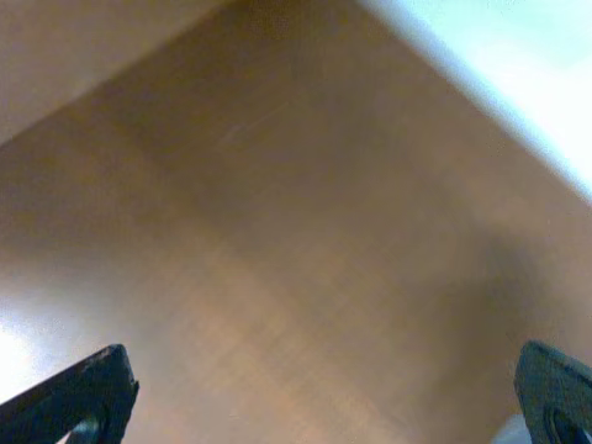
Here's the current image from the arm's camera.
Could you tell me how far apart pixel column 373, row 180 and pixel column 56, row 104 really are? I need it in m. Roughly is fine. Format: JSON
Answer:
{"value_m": 0.41}
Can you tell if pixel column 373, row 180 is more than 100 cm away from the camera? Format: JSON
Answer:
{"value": false}
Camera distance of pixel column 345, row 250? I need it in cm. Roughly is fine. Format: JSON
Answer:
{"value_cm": 48}
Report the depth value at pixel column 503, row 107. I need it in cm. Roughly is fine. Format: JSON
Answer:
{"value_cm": 54}
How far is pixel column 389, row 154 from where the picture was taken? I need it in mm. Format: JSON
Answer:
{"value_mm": 520}
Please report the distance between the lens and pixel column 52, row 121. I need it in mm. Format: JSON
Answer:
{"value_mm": 525}
